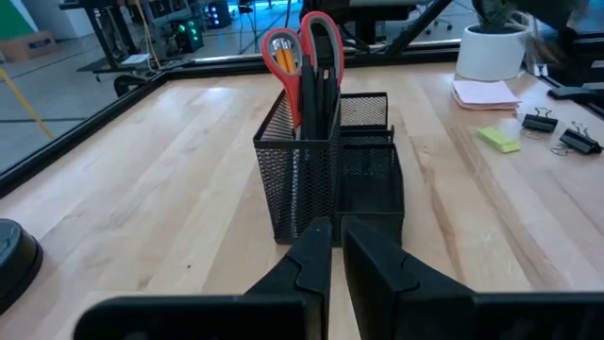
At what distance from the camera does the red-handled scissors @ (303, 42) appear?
0.256 m
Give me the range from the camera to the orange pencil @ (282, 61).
0.270 m
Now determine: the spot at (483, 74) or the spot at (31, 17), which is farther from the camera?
the spot at (31, 17)
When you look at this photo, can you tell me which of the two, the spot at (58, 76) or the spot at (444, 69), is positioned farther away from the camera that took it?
the spot at (58, 76)
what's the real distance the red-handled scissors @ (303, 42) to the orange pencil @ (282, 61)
0.026 m
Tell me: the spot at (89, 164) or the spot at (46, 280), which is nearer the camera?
the spot at (46, 280)
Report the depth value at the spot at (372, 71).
0.604 m
